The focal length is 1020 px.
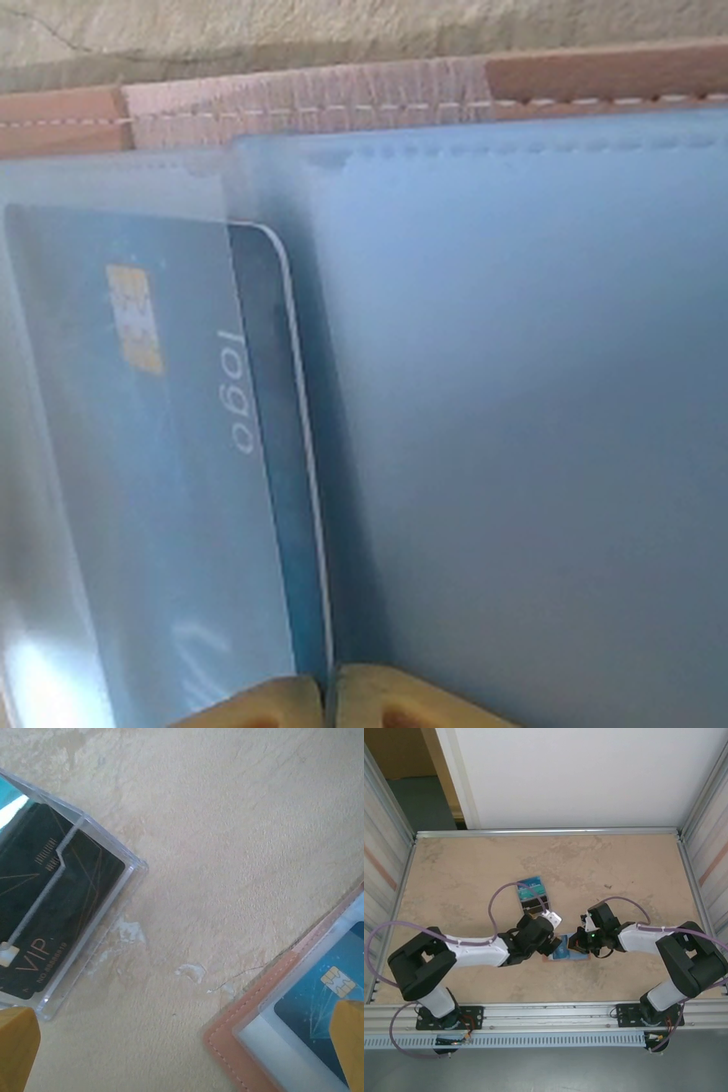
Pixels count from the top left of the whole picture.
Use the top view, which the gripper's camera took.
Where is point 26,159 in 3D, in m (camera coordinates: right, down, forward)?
(-0.039, -0.024, 0.117)

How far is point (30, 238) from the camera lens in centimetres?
11.7

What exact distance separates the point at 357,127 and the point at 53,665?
0.326 ft

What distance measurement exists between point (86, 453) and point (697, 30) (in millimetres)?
82

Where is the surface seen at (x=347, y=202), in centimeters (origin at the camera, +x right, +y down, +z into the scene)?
(-0.1, -1.2, 7.6)

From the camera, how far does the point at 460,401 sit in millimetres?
74

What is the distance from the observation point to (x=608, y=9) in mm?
67

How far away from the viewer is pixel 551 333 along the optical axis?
0.219 feet

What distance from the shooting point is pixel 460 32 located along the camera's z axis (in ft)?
0.248

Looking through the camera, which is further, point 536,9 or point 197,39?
point 197,39

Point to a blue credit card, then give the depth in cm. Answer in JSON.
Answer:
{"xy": [187, 439], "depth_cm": 9.9}

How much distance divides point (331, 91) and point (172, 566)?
0.053 m

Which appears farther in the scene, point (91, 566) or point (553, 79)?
point (91, 566)

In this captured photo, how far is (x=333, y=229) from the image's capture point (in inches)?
3.06

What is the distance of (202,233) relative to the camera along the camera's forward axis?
89 mm

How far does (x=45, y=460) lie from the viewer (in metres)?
0.127

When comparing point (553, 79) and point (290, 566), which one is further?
point (290, 566)

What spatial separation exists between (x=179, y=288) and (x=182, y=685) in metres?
0.049
